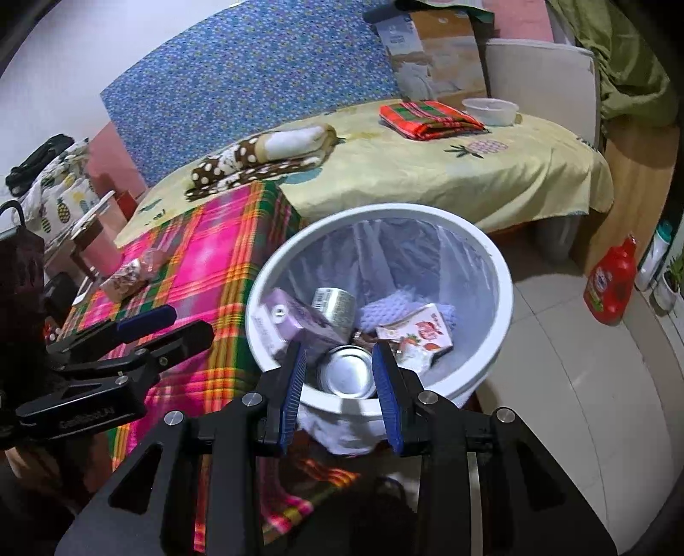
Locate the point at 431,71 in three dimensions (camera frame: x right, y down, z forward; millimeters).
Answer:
(388, -844, 737)

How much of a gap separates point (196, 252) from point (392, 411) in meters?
0.376

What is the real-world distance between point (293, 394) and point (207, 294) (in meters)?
0.237

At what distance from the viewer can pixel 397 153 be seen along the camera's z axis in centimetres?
60.6

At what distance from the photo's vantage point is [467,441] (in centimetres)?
6.1

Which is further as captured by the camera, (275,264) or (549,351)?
(549,351)

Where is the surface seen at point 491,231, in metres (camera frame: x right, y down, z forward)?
(0.390, -0.131, 0.562)

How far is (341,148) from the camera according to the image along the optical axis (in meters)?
0.735

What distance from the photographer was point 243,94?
1.063 metres

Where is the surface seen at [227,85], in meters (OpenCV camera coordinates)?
(-0.560, -1.045, 1.007)

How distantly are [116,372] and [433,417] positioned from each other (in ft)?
0.447

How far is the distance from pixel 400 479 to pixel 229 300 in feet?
1.735

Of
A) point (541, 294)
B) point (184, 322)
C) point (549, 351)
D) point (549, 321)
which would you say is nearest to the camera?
point (184, 322)

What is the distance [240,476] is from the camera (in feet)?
0.153

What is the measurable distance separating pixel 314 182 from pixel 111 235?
1.142 m

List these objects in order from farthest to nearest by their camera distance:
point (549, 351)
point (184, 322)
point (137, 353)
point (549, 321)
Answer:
point (549, 321) > point (549, 351) > point (184, 322) > point (137, 353)

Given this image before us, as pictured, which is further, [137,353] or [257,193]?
[257,193]

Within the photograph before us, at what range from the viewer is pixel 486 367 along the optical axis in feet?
0.484

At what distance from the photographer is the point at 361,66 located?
101.7 centimetres

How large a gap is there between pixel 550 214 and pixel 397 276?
553 millimetres

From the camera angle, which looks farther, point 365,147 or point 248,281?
point 365,147

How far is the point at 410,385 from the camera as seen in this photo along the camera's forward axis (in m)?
0.086

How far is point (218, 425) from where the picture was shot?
0.206 feet
